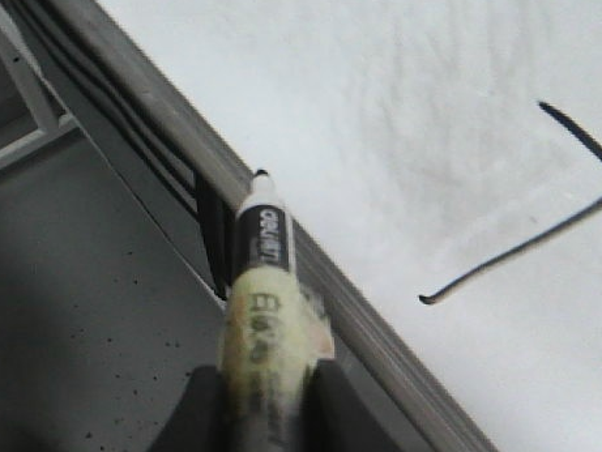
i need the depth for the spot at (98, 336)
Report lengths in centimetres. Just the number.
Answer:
110.8
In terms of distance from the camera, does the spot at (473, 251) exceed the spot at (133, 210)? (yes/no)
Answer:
No.
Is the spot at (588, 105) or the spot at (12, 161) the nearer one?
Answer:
spot at (588, 105)
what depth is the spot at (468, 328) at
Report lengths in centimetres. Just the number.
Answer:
23.7
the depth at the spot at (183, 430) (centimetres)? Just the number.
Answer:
8.8
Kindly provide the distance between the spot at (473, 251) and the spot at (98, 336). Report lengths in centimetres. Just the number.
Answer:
98.8
